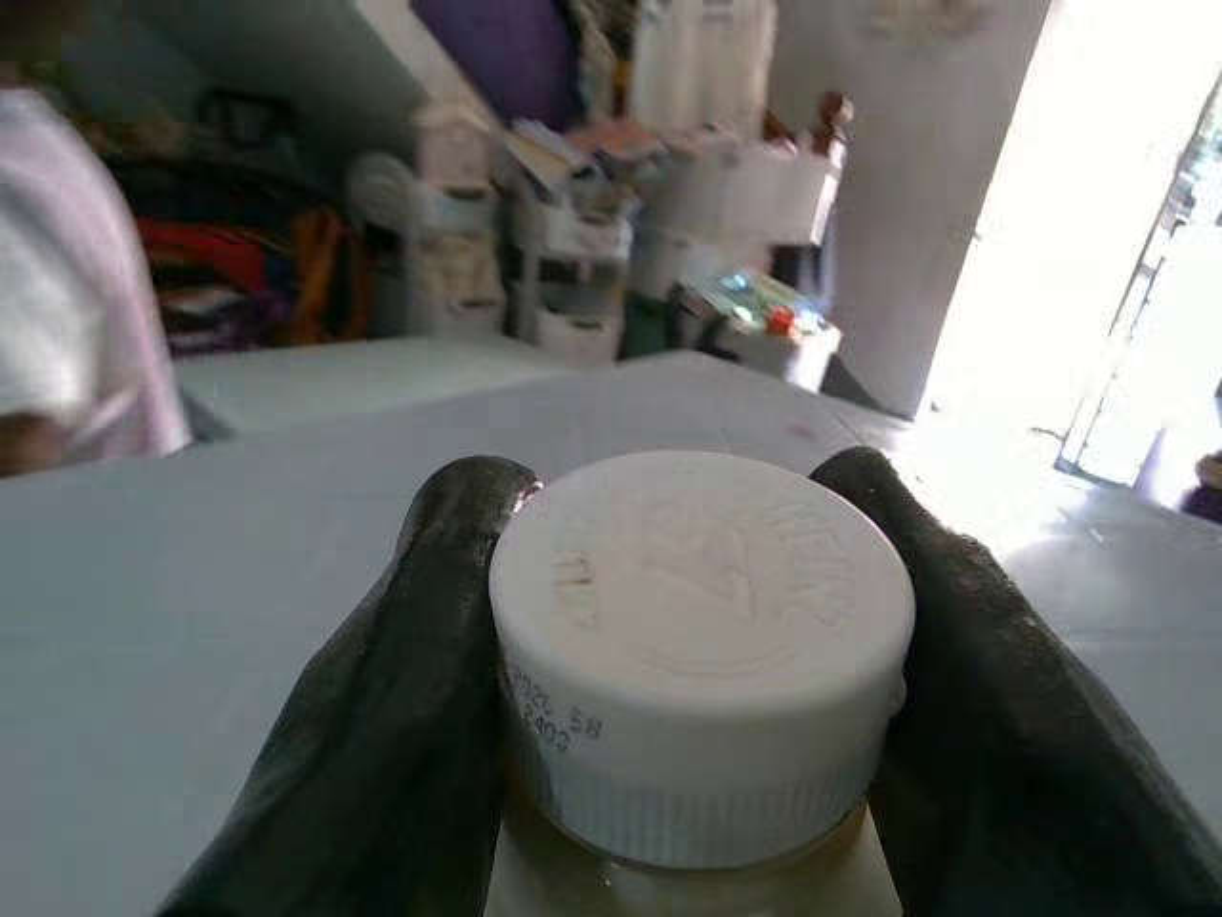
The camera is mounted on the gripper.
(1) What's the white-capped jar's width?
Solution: Around 31 mm
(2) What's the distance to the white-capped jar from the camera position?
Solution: Around 59 mm
